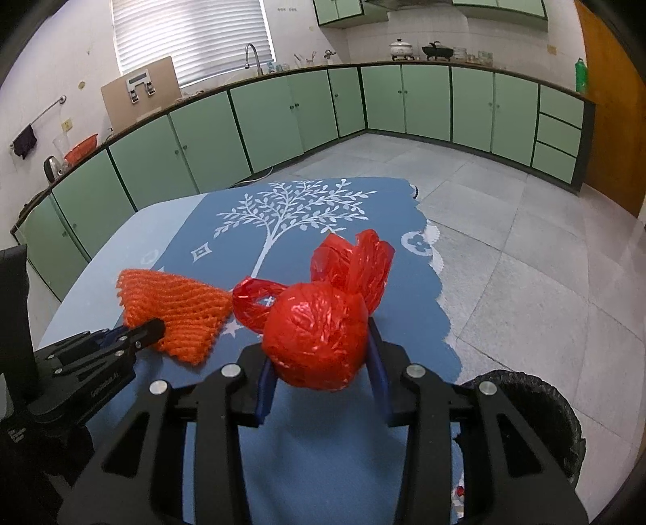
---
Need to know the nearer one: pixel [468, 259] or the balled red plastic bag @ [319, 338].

The closer one is the balled red plastic bag @ [319, 338].

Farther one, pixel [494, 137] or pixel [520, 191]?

I'd go with pixel [494, 137].

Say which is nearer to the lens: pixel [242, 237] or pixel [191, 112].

Going with pixel [242, 237].

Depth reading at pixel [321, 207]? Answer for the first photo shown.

Its depth is about 29.0 centimetres.

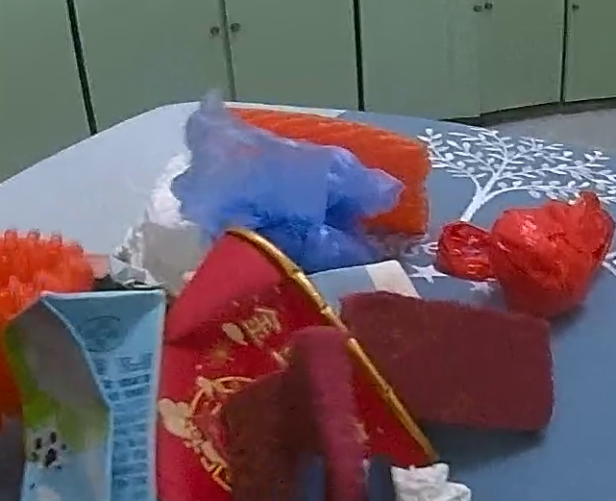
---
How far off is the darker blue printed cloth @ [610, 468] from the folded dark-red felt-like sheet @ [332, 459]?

12.8 centimetres

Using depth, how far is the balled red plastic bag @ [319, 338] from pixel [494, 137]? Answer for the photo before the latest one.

My estimate is 206.2 centimetres.

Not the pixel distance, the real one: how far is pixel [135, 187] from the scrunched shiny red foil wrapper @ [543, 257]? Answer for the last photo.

About 32.7 centimetres apart.

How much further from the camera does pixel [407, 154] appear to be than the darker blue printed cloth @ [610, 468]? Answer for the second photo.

Roughly 11.5 centimetres farther from the camera.

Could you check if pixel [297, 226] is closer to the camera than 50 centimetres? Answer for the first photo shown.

Yes

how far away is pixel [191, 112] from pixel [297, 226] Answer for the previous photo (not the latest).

Roughly 149.7 centimetres.

